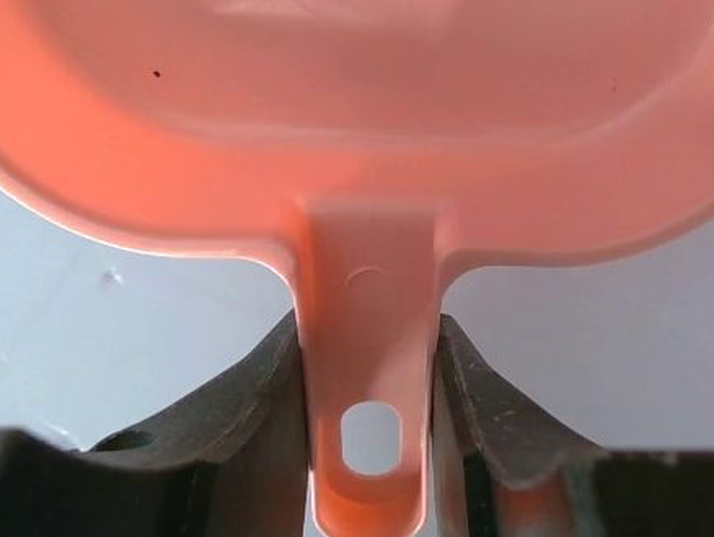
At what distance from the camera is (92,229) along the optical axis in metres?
0.110

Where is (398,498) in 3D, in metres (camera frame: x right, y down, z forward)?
(0.009, 0.047, 0.131)

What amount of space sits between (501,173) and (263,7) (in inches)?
2.21

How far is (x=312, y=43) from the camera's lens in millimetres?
126

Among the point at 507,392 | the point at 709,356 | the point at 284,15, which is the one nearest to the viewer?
the point at 507,392

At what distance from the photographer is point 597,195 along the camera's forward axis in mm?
112

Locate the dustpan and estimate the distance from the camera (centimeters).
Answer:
(374, 20), 12.3 centimeters

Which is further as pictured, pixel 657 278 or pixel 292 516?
pixel 657 278

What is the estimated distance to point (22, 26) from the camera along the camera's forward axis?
0.117m

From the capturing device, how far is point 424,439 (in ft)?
0.417

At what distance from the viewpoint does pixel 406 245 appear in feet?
0.376

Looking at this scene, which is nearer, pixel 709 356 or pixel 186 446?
pixel 186 446

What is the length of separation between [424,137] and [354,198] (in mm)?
23

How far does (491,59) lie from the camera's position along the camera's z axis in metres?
0.123

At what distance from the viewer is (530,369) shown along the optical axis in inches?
7.26

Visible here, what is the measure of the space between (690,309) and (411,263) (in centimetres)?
11.0

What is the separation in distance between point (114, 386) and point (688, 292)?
0.171 metres

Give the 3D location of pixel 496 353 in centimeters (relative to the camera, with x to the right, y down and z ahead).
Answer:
(4.1, 2.5, 18.6)
